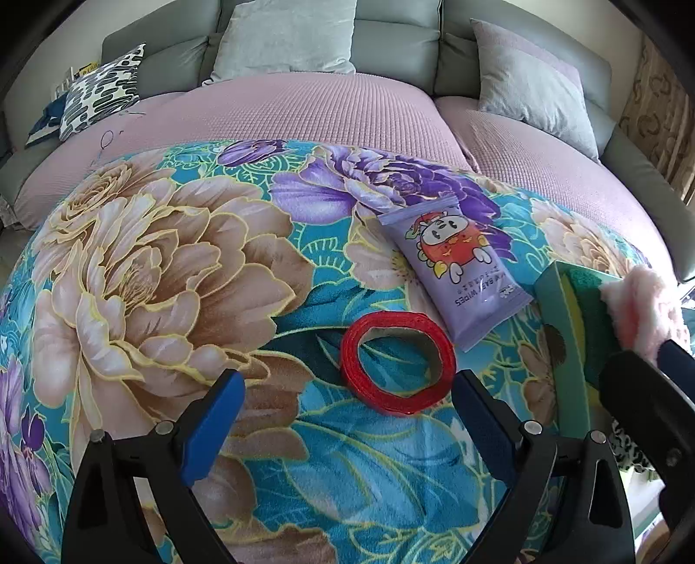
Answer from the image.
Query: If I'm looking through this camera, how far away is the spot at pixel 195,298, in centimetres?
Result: about 14.3 centimetres
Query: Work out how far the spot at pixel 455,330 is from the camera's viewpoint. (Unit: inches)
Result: about 5.6 inches
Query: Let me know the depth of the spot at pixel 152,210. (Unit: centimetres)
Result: about 18.2 centimetres
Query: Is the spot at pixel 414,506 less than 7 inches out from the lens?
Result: yep
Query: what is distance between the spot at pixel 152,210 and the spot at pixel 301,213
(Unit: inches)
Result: about 5.5 inches
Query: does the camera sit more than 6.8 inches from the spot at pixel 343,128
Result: yep
